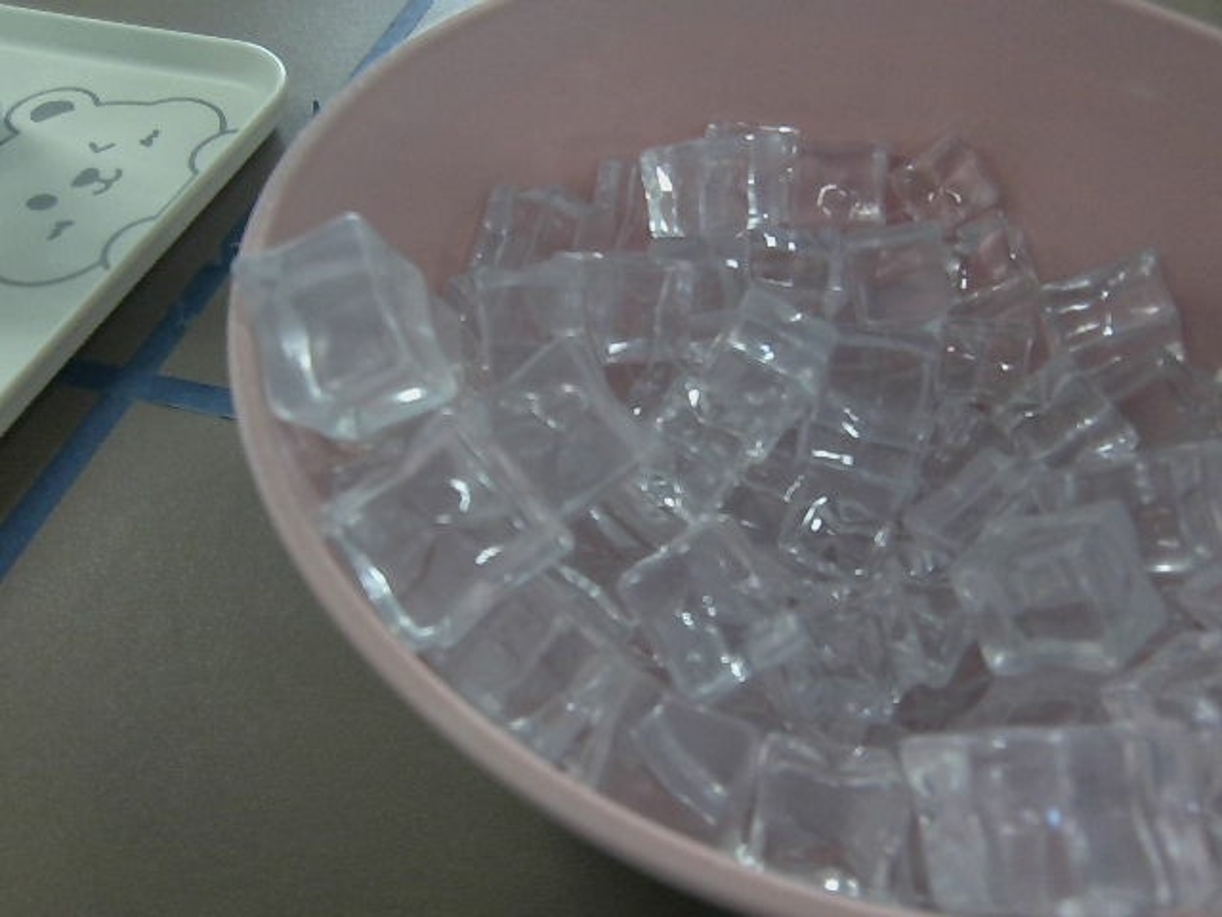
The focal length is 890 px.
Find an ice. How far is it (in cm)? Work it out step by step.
Location: (354, 363)
Endpoints: (306, 235), (380, 432)
Size in pixels = √((380 - 306)² + (432 - 235)²) = 210 px
Physical size ≈ 3.3 cm
Depth = focal length × physical size / size in pixels = 890 × 3.3 / 210 = 14.0 cm
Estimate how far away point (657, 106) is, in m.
0.215
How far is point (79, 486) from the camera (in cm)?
22.3
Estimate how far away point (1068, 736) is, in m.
0.088
